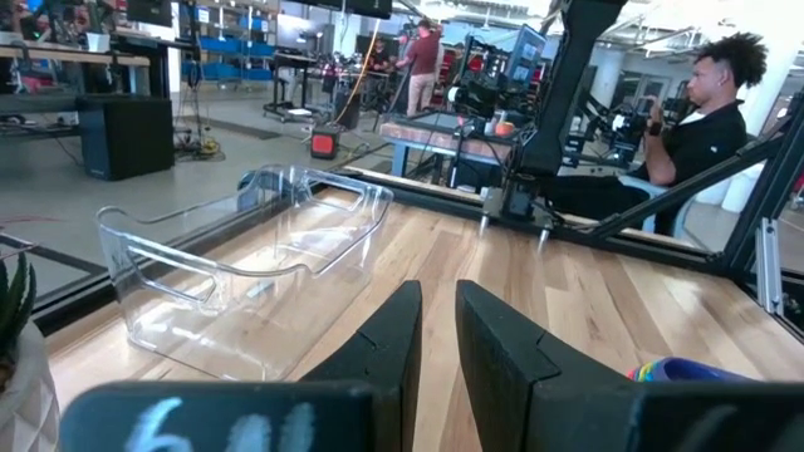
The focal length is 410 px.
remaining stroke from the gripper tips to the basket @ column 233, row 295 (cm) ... 15.3
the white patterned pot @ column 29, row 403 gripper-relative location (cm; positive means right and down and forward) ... [-13.8, 4.8, 1.2]
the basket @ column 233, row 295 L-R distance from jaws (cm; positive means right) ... -13.0
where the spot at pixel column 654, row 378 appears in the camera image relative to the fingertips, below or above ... below
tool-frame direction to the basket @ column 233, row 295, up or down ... down
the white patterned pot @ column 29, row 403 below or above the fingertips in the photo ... below
